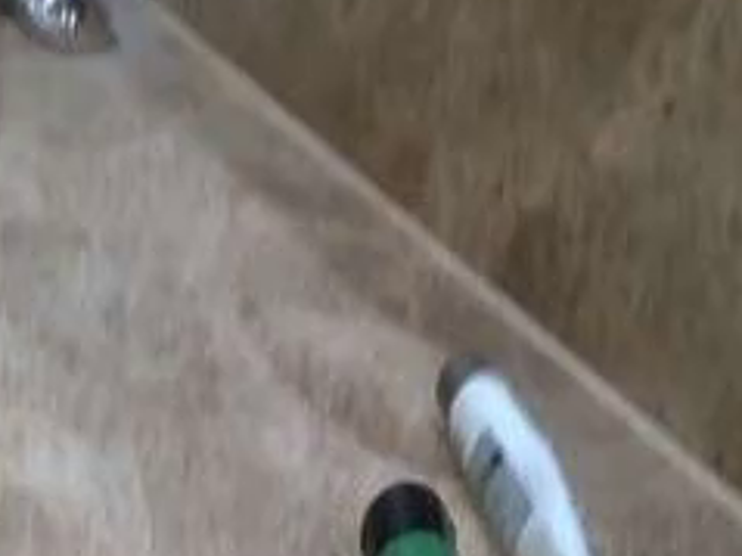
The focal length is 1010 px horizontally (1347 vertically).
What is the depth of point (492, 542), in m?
0.312
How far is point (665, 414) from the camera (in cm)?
35.7
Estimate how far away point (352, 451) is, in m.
0.338
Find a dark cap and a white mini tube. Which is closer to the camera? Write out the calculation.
Dark cap: at (402, 520), depth: about 25.3 cm
White mini tube: at (532, 529), depth: about 28.9 cm
Depths: 25.3 < 28.9
Closer: dark cap
